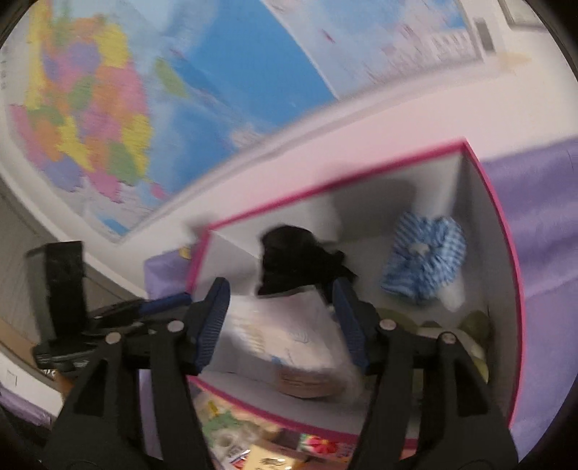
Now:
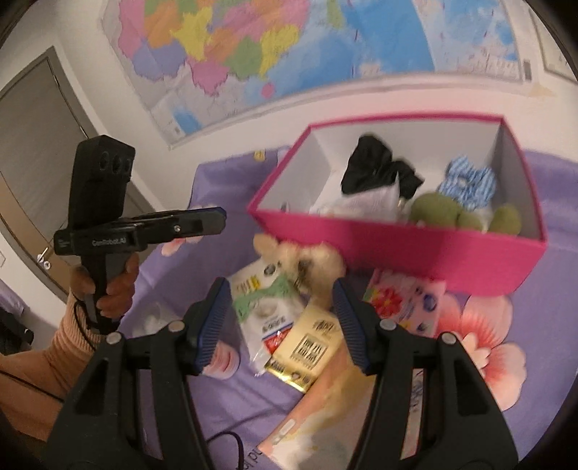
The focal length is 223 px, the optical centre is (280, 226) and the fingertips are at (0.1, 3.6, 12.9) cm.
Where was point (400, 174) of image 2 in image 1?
[326, 266]
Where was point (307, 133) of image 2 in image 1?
[209, 235]
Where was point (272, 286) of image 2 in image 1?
[224, 415]
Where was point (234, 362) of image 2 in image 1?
out of view
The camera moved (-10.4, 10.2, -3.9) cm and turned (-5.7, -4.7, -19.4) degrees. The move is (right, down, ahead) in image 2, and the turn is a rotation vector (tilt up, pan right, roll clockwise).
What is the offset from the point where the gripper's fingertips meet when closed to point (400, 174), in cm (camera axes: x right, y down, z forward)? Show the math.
Match in image 1: (326, 266)
Lens distortion: too large to triangulate
Estimated depth ~ 23.7 cm
Right of the camera ~ 14.6 cm
Down from the camera ~ -6.4 cm
Offset = (right, down, depth) - fingertips = (14.6, -6.4, 23.7) - (0.1, 3.6, 12.9) = (14.5, -10.0, 10.8) cm
Between the fingers? no
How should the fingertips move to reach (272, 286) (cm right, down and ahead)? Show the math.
Match in image 1: (224, 415)
Lens distortion: too large to triangulate
Estimated depth ~ 25.2 cm
Right of the camera = (x - centre x) * depth / focal length = (272 - 280) * 25.2 / 223 = -0.9 cm
Down from the camera = (y - centre y) * depth / focal length = (286 - 226) * 25.2 / 223 = 6.8 cm
Offset = (right, down, depth) - fingertips = (-0.9, 6.8, 25.2) - (0.1, 3.6, 12.9) = (-1.0, 3.2, 12.3) cm
Between the fingers? no
